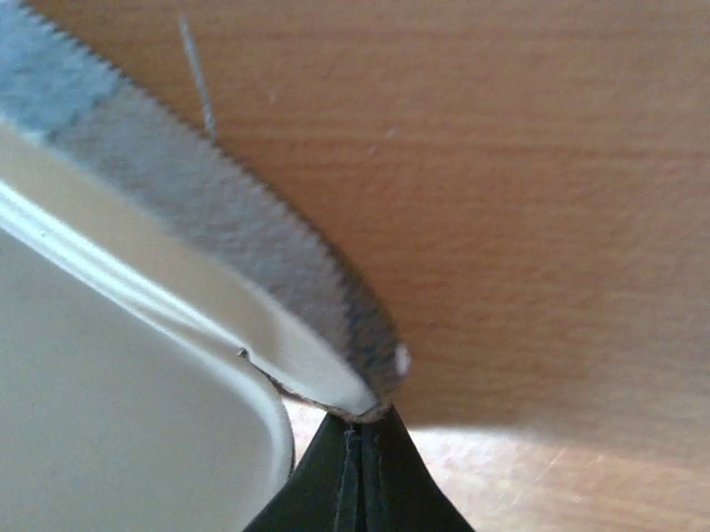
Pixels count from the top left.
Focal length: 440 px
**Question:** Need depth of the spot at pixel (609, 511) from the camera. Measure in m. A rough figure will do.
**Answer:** 0.09 m

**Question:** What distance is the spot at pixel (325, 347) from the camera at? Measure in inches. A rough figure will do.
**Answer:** 3 in

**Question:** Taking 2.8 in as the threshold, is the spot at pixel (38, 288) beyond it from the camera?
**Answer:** yes

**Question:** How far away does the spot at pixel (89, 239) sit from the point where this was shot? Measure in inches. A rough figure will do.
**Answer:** 4 in

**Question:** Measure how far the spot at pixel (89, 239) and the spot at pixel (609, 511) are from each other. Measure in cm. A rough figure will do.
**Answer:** 12 cm

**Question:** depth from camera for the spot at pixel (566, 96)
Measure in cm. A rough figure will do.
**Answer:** 7 cm

